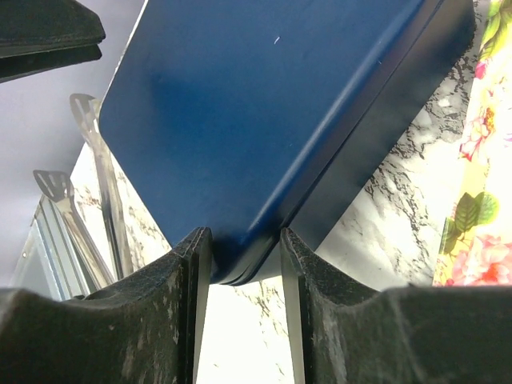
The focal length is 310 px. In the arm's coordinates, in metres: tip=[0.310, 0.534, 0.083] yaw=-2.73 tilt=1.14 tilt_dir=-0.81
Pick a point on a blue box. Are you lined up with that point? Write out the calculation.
Blue box: pixel (251, 115)
Where the gripper would land if it went straight down: (246, 235)
Error right in the picture ≈ 0.012 m
Error up in the picture ≈ 0.054 m
Picture right, in the arm's axes = (cos(yaw), sin(yaw)) = (cos(-2.73), sin(-2.73)) = (-0.916, -0.400)
Picture up, in the arm's axes = (-sin(yaw), cos(yaw)) = (0.400, -0.916)
Move = error right · picture right + error up · picture up = 0.012 · (-0.916, -0.400) + 0.054 · (0.400, -0.916) = (0.011, -0.054) m
New position = tip + move = (0.310, 0.534) + (0.011, -0.054) = (0.321, 0.480) m
Distance to move = √(0.011² + (-0.054)²) = 0.055 m
Lined up (within 0.02 m)? 0.055 ≥ 0.02, so no
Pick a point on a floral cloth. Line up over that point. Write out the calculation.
Floral cloth: pixel (475, 252)
Where the gripper would land if it went straight down: (246, 235)
Error right in the picture ≈ 0.086 m
Error up in the picture ≈ -0.009 m
Picture right, in the arm's axes = (cos(yaw), sin(yaw)) = (cos(-2.73), sin(-2.73)) = (-0.916, -0.400)
Picture up, in the arm's axes = (-sin(yaw), cos(yaw)) = (0.400, -0.916)
Move = error right · picture right + error up · picture up = 0.086 · (-0.916, -0.400) + (-0.009) · (0.400, -0.916) = (-0.082, -0.026) m
New position = tip + move = (0.310, 0.534) + (-0.082, -0.026) = (0.228, 0.508) m
Distance to move = √((-0.082)² + (-0.026)²) = 0.086 m
Already lined up (within 0.02 m)? 0.086 ≥ 0.02, so no
